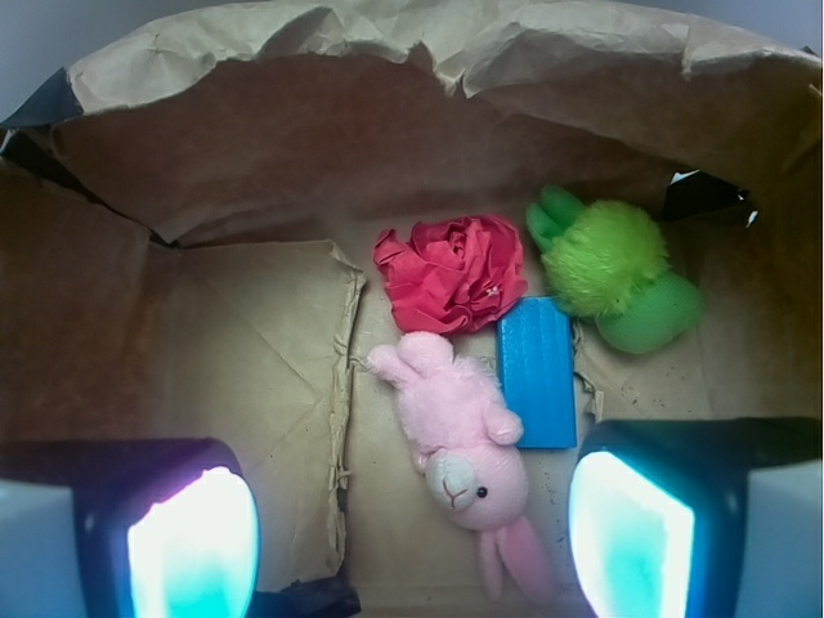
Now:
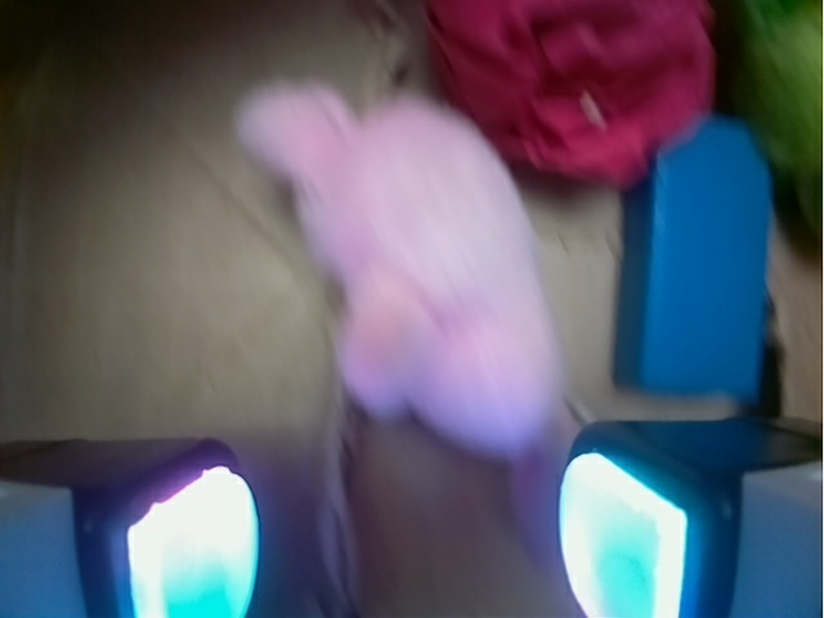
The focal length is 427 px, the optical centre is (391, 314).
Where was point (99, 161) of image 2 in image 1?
[211, 345]
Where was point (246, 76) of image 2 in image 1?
[287, 296]
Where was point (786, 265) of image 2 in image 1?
[602, 368]
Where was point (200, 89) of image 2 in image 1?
[263, 304]
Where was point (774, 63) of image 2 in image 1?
[552, 266]
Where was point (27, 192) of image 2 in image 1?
[171, 363]
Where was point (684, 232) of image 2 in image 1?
[518, 360]
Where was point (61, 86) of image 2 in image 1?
[187, 304]
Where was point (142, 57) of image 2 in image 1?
[231, 288]
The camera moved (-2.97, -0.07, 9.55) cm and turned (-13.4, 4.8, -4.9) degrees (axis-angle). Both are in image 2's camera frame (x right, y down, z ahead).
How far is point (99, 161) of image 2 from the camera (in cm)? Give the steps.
Match in image 1: (211, 345)
Lens distortion: too large to triangulate
Estimated depth ~ 11.1 cm
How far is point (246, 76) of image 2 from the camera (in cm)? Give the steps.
Match in image 1: (287, 296)
Lens distortion: small
Corrected for the turn = (287, 296) rotated by (13.4, -4.8, 4.9) degrees = (249, 180)
Disparity in y = 180 - 76 = 104 px
Pixels from centre = 180 - 314 = -134 px
Depth = (focal length * move down - pixels from centre * move ahead) / disparity = (427 * (-0.07) - (-134) * 9.55) / 104 = (-29.89 - (-1279.7)) / 104 = 1249.81 / 104 = 12.0 cm
